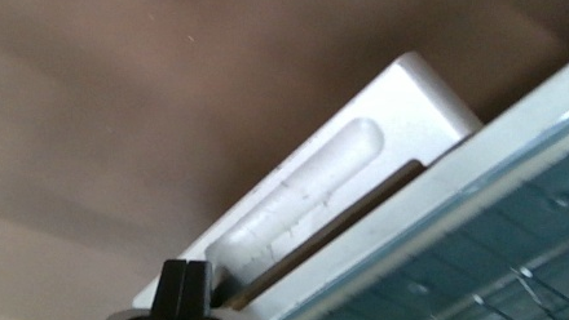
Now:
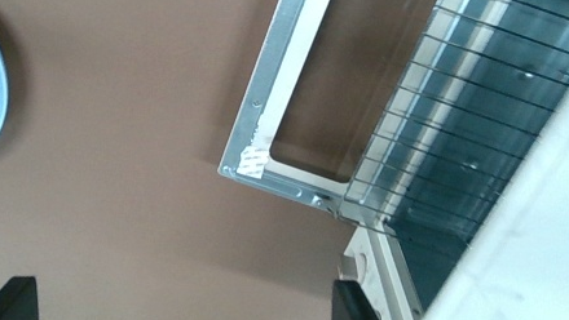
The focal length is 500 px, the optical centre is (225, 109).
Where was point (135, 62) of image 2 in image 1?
out of view
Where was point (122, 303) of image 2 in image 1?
out of view
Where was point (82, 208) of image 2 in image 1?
out of view
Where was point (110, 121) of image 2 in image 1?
out of view
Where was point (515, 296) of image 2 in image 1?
out of view
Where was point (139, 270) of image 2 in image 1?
out of view
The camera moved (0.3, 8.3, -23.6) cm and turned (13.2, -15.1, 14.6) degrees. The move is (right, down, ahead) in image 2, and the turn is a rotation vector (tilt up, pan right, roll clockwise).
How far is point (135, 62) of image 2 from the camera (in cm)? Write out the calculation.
In image 1: out of view, so can't triangulate
Estimated depth ≈ 49.4 cm
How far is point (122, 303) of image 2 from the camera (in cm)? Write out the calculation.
In image 1: out of view, so can't triangulate
Estimated depth ≈ 61.5 cm
